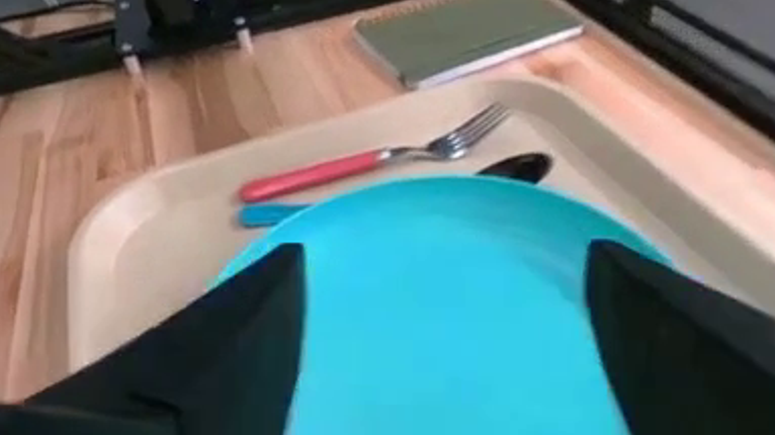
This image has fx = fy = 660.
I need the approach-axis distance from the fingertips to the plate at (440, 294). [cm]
22.7 centimeters
